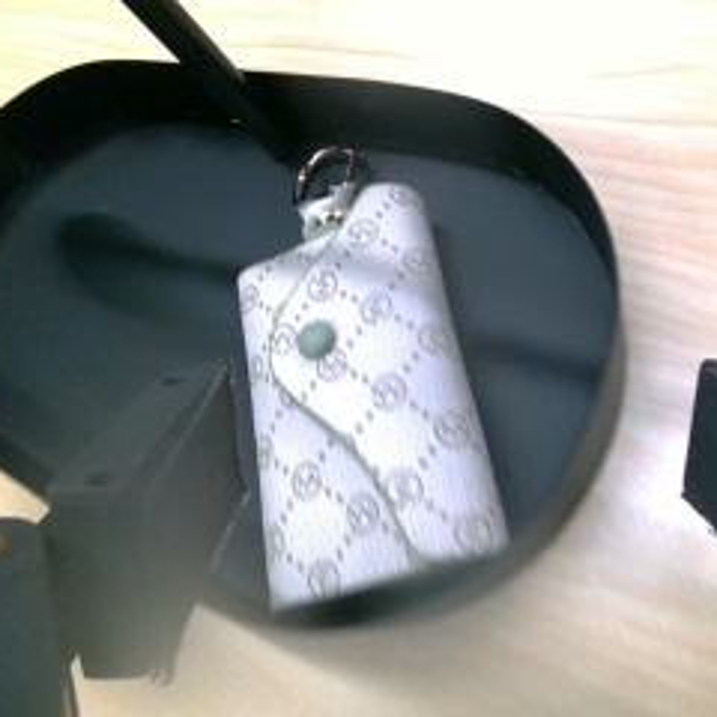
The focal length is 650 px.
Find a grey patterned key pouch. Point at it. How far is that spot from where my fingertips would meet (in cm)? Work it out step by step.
Where the fingertips would meet: pixel (456, 396), depth ≈ 11.2 cm
Grey patterned key pouch: pixel (380, 509), depth ≈ 15.4 cm
Forward = object depth − fingertip depth = 15.4 − 11.2 = 4.2 cm
Right of the fingertips ≈ -1.5 cm
Down from the fingertips ≈ 2.9 cm
Distance = √(forward² + right² + down²) = √(4.2² + (-1.5)² + 2.9²) = 5.3 cm
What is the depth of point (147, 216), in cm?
25.9
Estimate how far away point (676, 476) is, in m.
0.155
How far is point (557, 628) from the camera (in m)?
0.152
